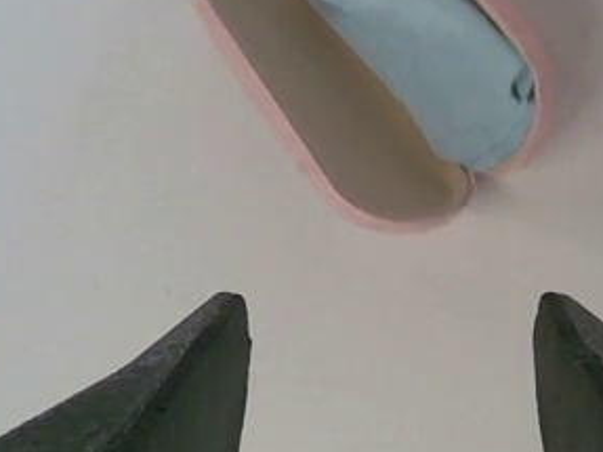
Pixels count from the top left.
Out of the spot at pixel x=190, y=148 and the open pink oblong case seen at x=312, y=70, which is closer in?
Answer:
The open pink oblong case seen at x=312, y=70
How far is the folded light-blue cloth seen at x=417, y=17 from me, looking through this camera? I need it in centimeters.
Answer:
Roughly 33.3 cm
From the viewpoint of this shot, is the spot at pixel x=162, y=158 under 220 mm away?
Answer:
No
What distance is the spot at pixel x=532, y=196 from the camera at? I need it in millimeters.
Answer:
Roughly 319 mm
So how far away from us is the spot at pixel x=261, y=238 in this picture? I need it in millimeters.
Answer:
Roughly 370 mm
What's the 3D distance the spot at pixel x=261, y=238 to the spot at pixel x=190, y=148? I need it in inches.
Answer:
Roughly 2.3 in
